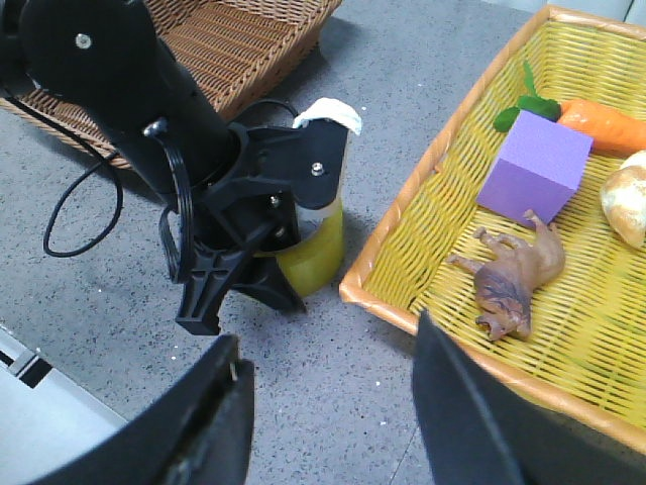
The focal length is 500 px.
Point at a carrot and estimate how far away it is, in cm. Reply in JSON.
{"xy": [618, 133], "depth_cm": 43.2}
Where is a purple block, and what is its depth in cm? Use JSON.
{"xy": [539, 166], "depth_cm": 37.4}
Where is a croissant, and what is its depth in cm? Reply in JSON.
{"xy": [624, 187], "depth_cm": 38.9}
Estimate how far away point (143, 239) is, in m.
0.442
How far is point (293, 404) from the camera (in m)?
0.346
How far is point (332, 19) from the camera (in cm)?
64.5
